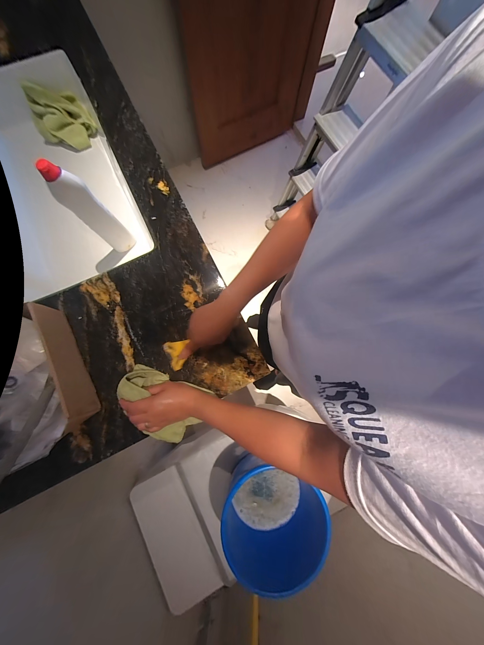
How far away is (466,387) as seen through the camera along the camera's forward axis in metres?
0.127

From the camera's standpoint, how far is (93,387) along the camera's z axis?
44.1cm

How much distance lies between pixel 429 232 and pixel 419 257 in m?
0.016

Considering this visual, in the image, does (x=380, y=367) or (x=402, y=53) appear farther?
(x=402, y=53)

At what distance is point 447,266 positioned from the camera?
138mm

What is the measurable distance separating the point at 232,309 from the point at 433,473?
1.007ft

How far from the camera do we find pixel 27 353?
1.382ft

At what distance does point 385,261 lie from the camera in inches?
6.57

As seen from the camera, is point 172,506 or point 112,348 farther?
point 172,506

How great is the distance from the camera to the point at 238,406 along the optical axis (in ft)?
1.205

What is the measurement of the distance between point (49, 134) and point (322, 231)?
96.6 cm

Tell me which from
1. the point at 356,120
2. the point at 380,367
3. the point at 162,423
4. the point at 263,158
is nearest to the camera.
the point at 380,367

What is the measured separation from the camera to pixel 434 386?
0.456ft

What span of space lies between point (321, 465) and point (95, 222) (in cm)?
67.3

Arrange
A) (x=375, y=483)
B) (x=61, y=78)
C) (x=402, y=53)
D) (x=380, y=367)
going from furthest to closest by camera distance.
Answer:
(x=61, y=78)
(x=402, y=53)
(x=375, y=483)
(x=380, y=367)

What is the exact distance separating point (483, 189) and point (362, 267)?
0.074 metres

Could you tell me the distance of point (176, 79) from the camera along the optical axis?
1.136 m

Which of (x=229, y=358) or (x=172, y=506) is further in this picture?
(x=172, y=506)

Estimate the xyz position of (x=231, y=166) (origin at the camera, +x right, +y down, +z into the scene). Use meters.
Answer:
(-0.071, -1.054, 1.465)

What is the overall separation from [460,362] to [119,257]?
75.4 centimetres

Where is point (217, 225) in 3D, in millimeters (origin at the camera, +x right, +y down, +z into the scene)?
(-162, -635, 1418)

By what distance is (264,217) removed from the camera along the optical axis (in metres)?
1.420

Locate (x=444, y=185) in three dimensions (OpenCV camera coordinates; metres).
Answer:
(0.127, -0.086, 0.137)
